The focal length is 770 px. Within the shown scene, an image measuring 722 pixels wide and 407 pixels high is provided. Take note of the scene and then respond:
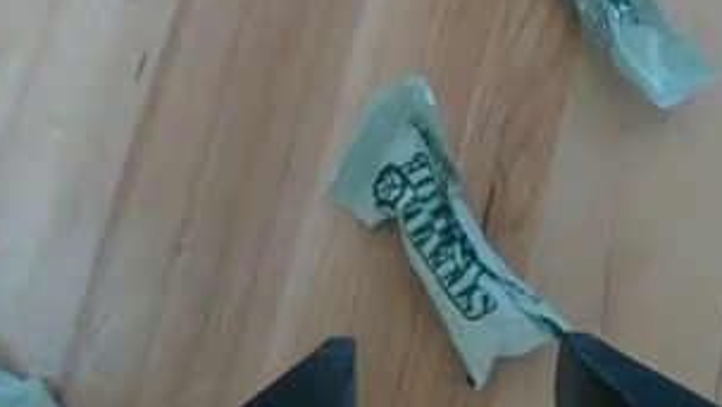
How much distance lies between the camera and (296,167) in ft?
0.479

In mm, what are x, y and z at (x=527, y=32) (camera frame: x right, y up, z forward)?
(34, 35, 157)

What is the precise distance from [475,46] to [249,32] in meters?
0.045

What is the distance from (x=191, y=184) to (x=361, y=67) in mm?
39

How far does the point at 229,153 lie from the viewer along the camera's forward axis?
0.475ft

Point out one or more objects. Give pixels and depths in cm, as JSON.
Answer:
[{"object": "sachet", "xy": [439, 229], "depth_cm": 13.7}]

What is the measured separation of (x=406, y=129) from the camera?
0.448 ft

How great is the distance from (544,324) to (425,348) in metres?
0.022

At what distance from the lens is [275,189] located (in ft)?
0.475

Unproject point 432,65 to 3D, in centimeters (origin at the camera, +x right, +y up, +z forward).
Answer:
(1.4, 2.7, 15.3)

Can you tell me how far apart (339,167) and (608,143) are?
55mm

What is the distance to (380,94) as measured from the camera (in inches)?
5.93

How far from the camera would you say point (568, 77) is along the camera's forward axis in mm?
157

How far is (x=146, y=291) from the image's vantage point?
138 mm

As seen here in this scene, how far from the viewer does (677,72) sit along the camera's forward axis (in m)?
0.147
